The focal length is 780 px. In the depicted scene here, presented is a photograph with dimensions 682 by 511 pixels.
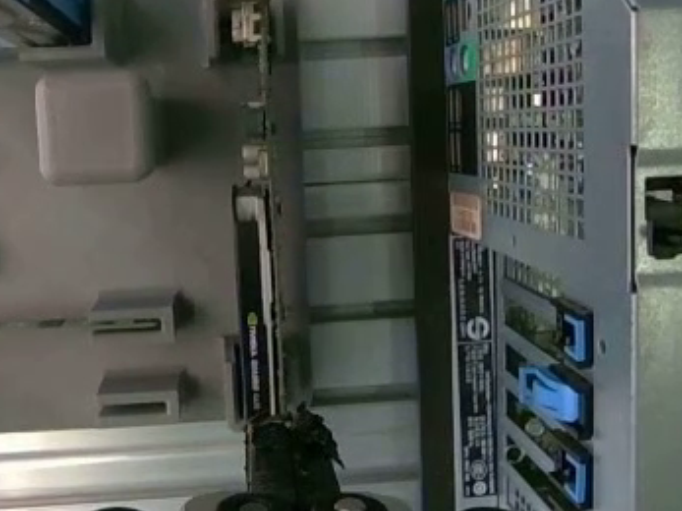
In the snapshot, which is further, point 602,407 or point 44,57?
point 44,57

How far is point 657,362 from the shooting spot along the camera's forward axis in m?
0.198

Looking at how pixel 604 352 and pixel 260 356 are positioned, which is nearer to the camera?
pixel 604 352

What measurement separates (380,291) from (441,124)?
8.1 centimetres

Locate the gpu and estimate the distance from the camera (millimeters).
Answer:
(256, 283), 270 millimeters

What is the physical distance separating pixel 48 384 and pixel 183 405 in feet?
0.203

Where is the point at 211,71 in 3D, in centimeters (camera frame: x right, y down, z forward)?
(-5.6, -8.0, 33.0)

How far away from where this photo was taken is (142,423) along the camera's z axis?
0.323 m

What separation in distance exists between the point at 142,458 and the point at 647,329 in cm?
24.3

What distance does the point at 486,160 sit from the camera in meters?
0.293

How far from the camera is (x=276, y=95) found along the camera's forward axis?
334 millimetres

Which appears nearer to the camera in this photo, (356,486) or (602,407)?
(602,407)

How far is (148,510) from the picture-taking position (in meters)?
0.360

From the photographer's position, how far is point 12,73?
0.316 metres

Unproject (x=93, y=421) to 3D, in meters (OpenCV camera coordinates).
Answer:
(-0.112, 0.075, 0.343)

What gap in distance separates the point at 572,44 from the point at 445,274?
5.82 inches

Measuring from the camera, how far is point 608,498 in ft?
0.713

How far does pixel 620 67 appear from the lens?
0.192m
